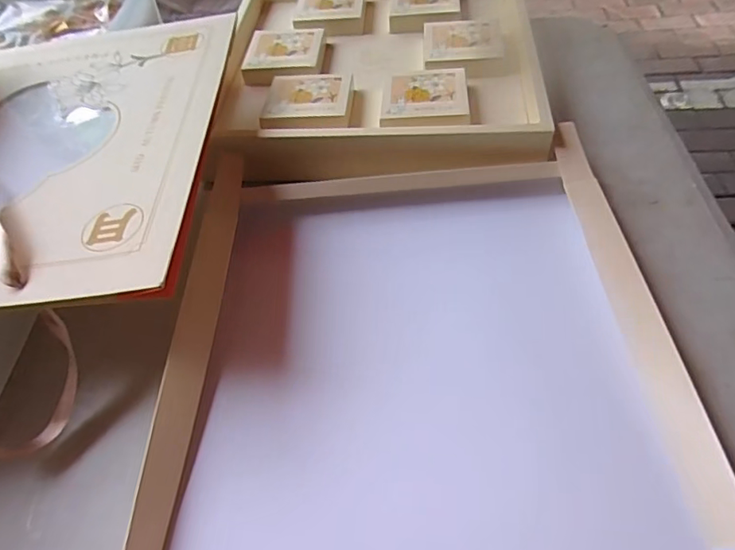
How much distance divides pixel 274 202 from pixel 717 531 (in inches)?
15.68

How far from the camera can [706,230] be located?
44.5 centimetres

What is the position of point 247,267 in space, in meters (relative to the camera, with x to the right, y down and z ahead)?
(-0.103, -0.006, 0.443)

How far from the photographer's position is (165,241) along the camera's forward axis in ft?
1.097

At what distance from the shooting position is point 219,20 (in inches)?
21.06

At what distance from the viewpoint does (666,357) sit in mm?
343

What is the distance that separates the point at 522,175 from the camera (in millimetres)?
472

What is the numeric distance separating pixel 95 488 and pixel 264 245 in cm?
22.5

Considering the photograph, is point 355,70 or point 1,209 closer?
point 1,209

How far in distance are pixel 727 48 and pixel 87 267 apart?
2473 mm

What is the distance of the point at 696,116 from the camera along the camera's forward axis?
1.757 m

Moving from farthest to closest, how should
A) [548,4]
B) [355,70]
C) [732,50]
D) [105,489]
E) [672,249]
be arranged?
[548,4] > [732,50] > [355,70] > [672,249] > [105,489]

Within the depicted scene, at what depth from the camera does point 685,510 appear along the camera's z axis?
31.1 centimetres

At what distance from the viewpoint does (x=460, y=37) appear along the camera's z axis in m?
0.576

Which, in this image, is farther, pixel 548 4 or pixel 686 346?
pixel 548 4

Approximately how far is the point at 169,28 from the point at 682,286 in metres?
0.537

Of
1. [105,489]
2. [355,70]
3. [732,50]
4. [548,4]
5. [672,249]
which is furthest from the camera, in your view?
[548,4]

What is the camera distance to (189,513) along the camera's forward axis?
338 millimetres

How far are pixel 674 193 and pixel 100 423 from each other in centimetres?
52.9

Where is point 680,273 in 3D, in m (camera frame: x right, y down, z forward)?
(0.255, -0.001, 0.419)

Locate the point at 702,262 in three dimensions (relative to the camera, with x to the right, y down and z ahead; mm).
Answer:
(276, -10, 424)

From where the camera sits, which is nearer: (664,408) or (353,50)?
(664,408)

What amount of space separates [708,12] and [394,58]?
7.551 feet
